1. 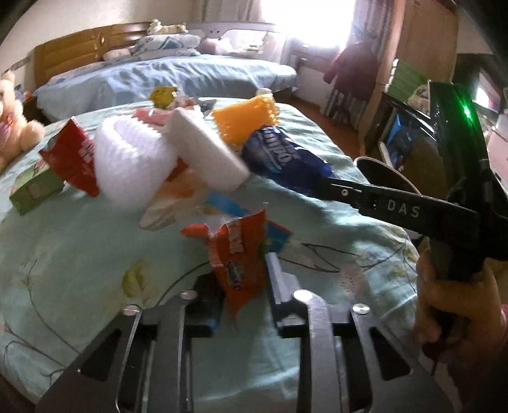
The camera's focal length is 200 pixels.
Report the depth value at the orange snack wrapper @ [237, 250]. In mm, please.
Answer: about 96 mm
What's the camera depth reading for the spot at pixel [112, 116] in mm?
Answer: about 293 mm
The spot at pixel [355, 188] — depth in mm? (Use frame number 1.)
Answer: about 131 mm
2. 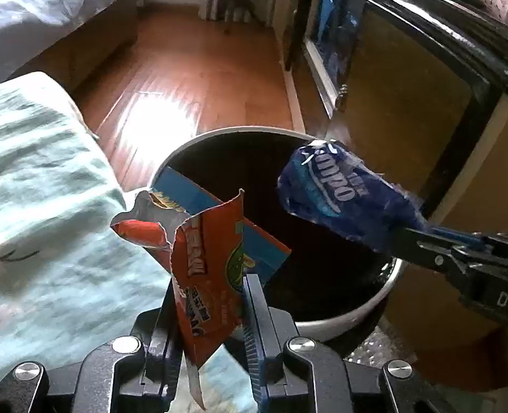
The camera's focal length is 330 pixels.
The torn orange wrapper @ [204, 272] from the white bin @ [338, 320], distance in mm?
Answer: about 117 mm
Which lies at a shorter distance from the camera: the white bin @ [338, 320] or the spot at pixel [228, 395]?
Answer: the spot at pixel [228, 395]
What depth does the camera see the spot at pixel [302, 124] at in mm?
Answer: about 1027 mm
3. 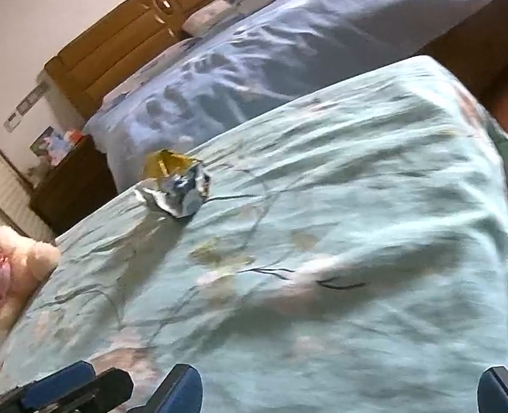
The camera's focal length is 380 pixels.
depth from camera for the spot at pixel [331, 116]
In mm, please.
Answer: about 332 mm
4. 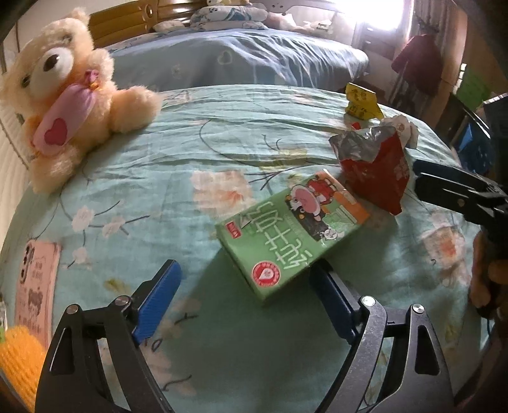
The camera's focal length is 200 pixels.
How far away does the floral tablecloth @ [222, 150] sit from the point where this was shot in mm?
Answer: about 183 mm
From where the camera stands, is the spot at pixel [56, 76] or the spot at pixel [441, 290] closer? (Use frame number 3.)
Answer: the spot at pixel [441, 290]
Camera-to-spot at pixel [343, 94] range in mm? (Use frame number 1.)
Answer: about 1763 mm
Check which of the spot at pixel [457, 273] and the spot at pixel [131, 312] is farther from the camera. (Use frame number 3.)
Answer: the spot at pixel [131, 312]
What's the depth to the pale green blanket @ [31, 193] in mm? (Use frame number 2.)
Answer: about 184 mm
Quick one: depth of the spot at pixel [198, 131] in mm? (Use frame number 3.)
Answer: about 619 mm
